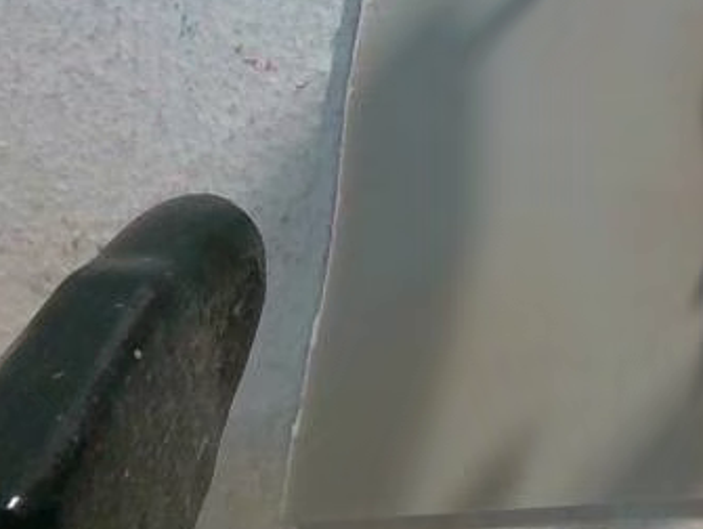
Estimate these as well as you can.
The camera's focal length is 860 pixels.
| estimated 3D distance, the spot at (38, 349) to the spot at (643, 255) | 158 mm |
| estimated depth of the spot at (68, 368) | 69 mm |
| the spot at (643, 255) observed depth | 198 mm |
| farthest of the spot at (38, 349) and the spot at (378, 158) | the spot at (378, 158) |
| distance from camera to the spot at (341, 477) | 215 mm |
